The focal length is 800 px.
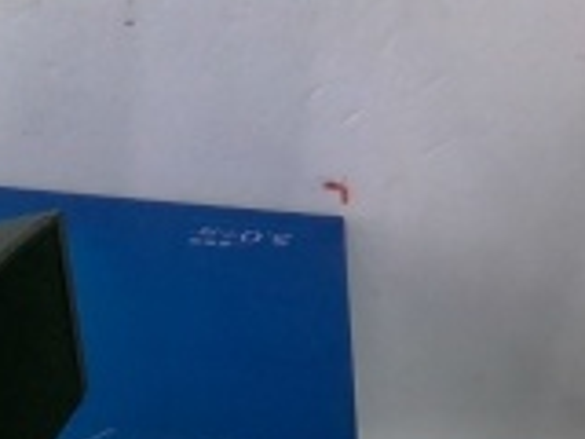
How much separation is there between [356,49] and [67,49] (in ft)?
0.32

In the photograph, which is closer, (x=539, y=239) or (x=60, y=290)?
(x=60, y=290)

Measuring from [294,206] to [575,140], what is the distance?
0.351 ft

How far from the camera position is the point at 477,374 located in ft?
1.05

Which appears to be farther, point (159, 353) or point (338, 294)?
point (338, 294)

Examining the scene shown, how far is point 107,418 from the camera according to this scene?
17.6 cm

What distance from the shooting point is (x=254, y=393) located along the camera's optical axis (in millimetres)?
187

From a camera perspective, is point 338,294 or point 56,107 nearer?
point 338,294

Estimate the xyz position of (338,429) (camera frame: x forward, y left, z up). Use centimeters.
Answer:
(17.5, -1.0, -4.6)

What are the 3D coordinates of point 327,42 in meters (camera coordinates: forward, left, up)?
(0.275, -0.013, 0.061)

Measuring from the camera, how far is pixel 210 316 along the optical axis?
8.66 inches

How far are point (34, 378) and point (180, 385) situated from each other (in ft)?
0.33

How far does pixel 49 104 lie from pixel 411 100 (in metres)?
0.13

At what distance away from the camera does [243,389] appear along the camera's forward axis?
18.8cm

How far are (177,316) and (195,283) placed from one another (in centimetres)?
2.0

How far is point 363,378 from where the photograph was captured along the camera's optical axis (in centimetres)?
32.2

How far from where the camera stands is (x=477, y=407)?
12.83 inches

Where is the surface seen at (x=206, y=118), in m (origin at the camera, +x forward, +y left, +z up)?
(0.287, 0.029, 0.036)

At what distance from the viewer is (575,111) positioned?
0.28 metres

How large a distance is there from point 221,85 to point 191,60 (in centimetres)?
1.3

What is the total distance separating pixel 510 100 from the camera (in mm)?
280

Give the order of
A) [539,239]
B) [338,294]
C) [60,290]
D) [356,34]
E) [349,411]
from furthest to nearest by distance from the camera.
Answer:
[539,239], [356,34], [338,294], [349,411], [60,290]

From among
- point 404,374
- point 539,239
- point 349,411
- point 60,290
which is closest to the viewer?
point 60,290
